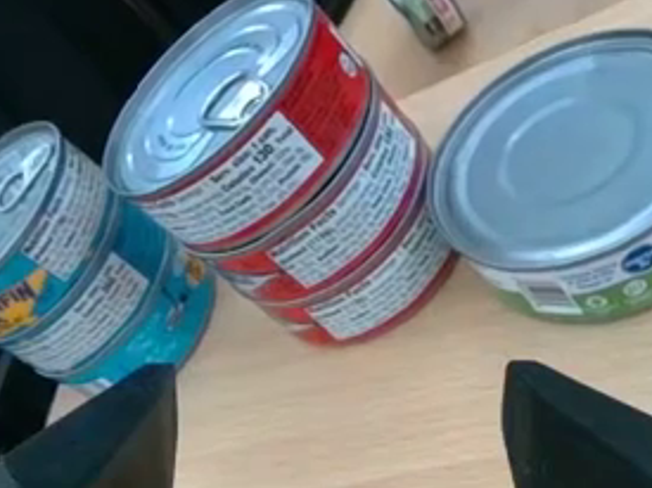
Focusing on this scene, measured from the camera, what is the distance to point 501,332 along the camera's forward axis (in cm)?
24.5

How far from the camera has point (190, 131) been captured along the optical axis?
0.237m

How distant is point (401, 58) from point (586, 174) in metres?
0.433

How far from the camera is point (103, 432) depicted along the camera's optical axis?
7.9cm

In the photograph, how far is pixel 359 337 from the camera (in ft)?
0.883

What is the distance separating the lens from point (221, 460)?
282 millimetres

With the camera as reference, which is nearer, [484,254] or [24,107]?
[484,254]

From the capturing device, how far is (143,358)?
1.020ft

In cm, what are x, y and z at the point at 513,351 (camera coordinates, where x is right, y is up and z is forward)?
(5.6, -3.3, 23.9)

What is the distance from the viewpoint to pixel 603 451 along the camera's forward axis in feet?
0.259

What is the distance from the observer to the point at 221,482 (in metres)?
0.276

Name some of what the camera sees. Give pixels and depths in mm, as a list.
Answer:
- green-labelled tin [596,178]: 215 mm

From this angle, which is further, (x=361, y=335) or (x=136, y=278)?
(x=136, y=278)

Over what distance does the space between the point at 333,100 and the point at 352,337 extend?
0.285 feet

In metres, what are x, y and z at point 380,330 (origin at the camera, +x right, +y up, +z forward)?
(0.018, -0.030, 0.267)

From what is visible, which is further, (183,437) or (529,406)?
(183,437)

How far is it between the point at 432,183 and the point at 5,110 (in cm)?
128.3

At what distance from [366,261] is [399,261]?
0.042 feet
